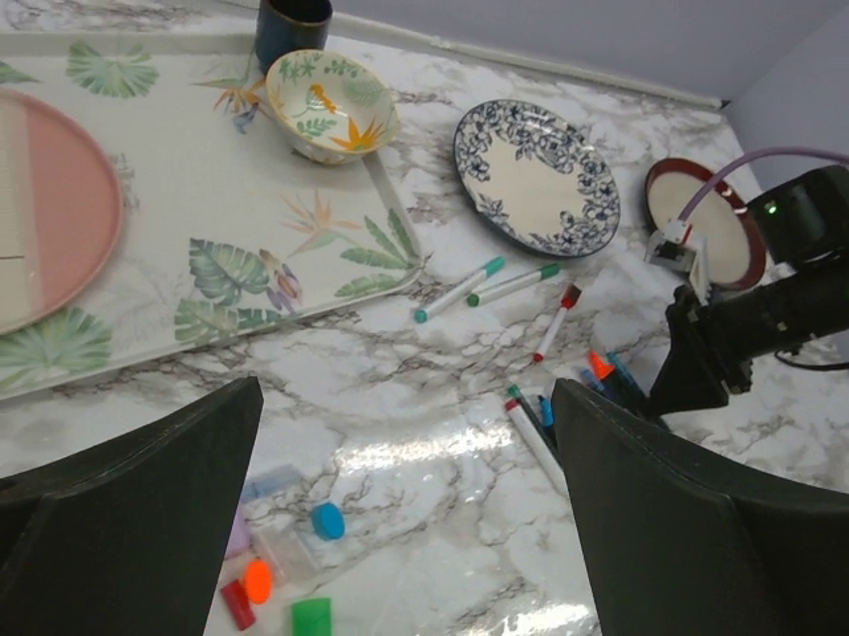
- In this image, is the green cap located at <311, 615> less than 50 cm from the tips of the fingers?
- Yes
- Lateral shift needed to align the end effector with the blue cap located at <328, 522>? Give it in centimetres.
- Left by 6.3 cm
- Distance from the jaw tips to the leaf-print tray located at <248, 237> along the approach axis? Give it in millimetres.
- 260 mm
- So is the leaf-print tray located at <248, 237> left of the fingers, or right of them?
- Left
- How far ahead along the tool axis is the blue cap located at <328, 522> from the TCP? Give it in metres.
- 0.043 m
